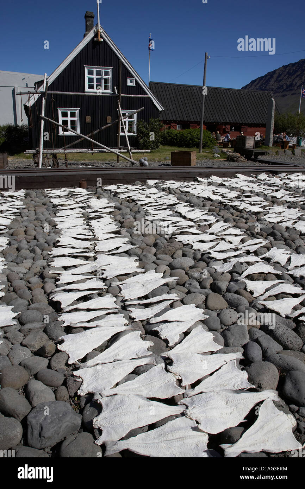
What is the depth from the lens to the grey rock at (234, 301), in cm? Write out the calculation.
Edge pixels: (222, 296), (249, 304)
True span across the view ≈ 22.4 cm
Span in the image = √((249 - 222)² + (304 - 296)²) = 28 px
Focal length ≈ 350 px
Distance = focal length × true span / span in the image = 350 × 22.4 / 28 = 280.0 cm
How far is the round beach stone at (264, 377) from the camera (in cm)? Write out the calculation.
Edge pixels: (247, 375), (279, 375)
True span across the view ≈ 18.4 cm
Span in the image = 279 - 247 = 32 px
Distance = focal length × true span / span in the image = 350 × 18.4 / 32 = 201.2 cm
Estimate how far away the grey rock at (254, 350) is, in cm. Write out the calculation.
Edge pixels: (250, 341), (250, 363)
True span across the view ≈ 14.5 cm
Span in the image = 363 - 341 = 22 px
Distance = focal length × true span / span in the image = 350 × 14.5 / 22 = 230.7 cm
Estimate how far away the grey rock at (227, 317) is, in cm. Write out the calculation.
Edge pixels: (217, 316), (237, 316)
True span across the view ≈ 15.0 cm
Span in the image = 237 - 217 = 20 px
Distance = focal length × true span / span in the image = 350 × 15.0 / 20 = 262.5 cm
